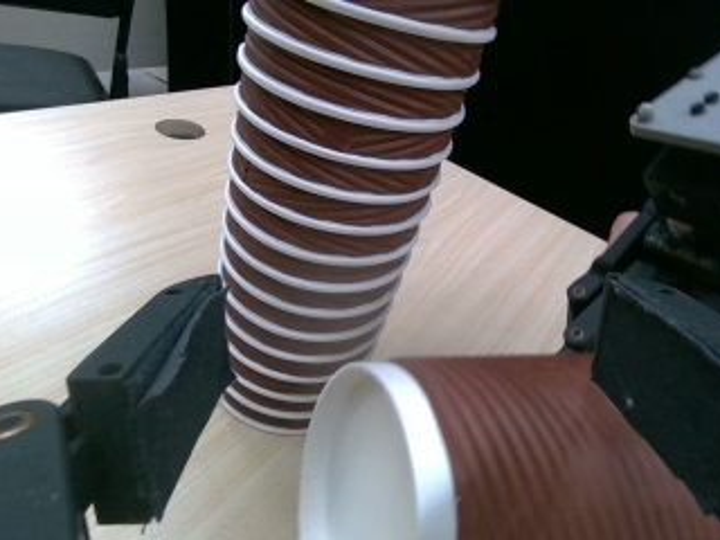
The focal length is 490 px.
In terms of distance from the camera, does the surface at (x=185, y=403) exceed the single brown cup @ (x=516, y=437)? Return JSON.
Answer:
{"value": false}
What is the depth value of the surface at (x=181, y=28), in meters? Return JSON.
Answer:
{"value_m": 1.432}
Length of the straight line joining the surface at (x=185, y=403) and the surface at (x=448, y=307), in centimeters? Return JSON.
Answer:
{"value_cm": 32.4}
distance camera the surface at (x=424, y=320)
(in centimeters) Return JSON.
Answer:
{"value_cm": 36.4}
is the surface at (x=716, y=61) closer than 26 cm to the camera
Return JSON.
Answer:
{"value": true}
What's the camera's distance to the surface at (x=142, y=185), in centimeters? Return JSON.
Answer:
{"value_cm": 41.0}
